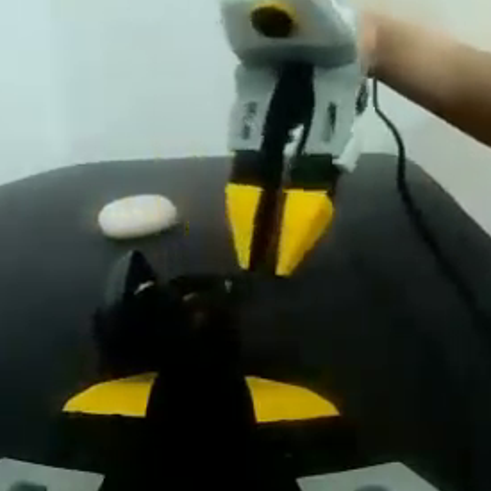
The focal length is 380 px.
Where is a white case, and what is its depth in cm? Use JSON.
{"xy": [138, 216], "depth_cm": 29.1}
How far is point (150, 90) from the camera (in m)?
0.70
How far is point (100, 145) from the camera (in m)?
0.78
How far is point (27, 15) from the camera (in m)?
0.64
